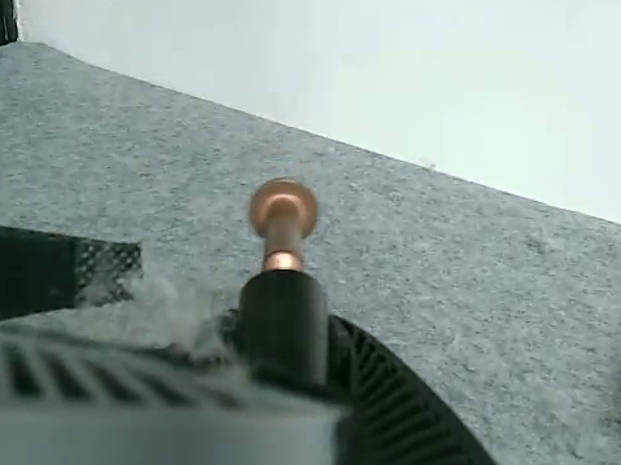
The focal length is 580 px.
From the viewpoint of this photo, the spot at pixel (541, 443) is 24.1 cm away.
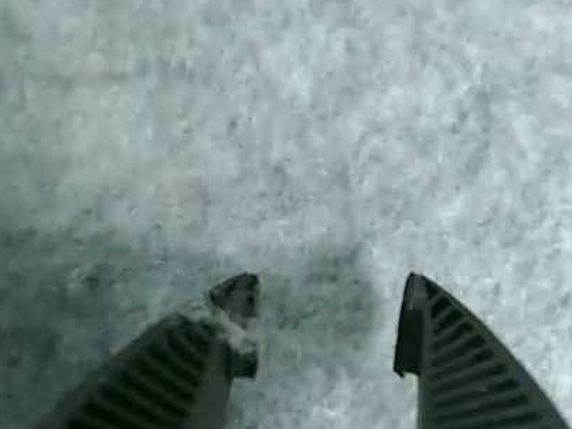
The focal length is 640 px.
From the viewpoint of this photo, the spot at pixel (230, 113) is 14.2 cm away.
